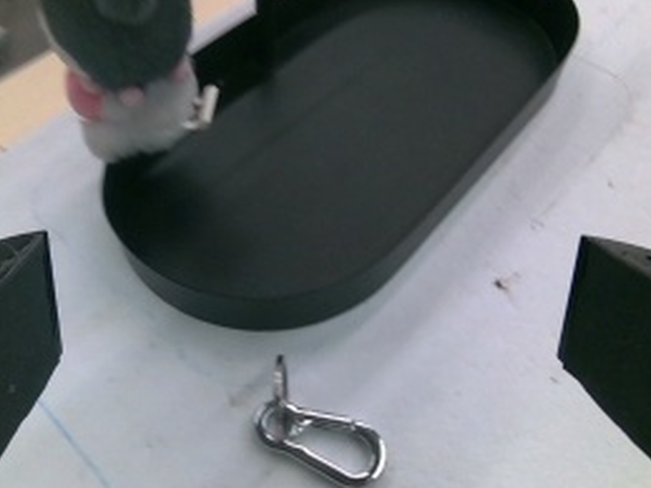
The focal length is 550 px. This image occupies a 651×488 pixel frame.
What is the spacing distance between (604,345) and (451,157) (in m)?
0.205

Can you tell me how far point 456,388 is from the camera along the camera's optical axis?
22.3 cm

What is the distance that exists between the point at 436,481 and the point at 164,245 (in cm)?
15.0

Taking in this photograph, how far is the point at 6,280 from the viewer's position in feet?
0.230

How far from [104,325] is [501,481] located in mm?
167

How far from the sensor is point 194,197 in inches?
10.57

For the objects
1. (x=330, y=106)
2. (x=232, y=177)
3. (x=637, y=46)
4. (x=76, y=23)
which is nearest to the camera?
(x=76, y=23)

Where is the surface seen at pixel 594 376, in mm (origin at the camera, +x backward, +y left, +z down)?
(-97, -44, 22)

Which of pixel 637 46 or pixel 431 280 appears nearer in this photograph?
pixel 431 280

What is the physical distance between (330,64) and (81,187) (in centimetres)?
16.3

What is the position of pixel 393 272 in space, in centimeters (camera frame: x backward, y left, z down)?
(-24.5, -2.9, 1.2)

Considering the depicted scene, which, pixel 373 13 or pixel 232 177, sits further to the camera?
pixel 373 13

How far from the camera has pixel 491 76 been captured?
12.85 inches

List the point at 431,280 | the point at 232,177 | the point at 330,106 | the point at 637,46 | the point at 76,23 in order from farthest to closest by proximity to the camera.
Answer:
the point at 637,46 > the point at 330,106 > the point at 232,177 > the point at 431,280 > the point at 76,23

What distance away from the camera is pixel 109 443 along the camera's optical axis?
7.93 inches

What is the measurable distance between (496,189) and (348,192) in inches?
2.87

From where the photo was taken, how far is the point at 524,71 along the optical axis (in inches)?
12.99

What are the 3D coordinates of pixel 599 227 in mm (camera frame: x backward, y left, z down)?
(-270, -125, -8)

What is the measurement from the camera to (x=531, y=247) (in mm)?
262

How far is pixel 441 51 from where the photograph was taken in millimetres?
338

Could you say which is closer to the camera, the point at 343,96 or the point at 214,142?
the point at 214,142

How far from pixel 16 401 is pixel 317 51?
30.1cm

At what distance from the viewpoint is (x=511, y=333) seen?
0.237 meters
